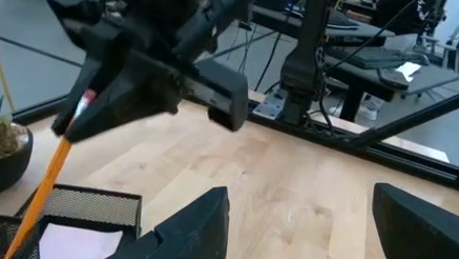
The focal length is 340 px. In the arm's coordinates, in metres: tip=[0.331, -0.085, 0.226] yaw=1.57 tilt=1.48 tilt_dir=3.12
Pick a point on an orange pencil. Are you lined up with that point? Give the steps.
Orange pencil: at (37, 205)
Where the gripper would land if it went straight down: below the image
Error right in the image ≈ -0.149 m
Error up in the image ≈ 0.107 m
Image right, in the arm's axes = (cos(yaw), sin(yaw)) = (cos(1.57), sin(1.57)) = (0.001, 1.000)
Image up, in the arm's axes = (-sin(yaw), cos(yaw)) = (-1.000, 0.001)
Move = error right · image right + error up · image up = -0.149 · (0.001, 1.000) + 0.107 · (-1.000, 0.001) = (-0.107, -0.149) m
Target = tip + move = (0.331, -0.085) + (-0.107, -0.149) = (0.224, -0.234) m
Distance to move = √((-0.107)² + (-0.149)²) = 0.183 m
Lined up (within 0.02 m)? 0.183 ≥ 0.02, so no
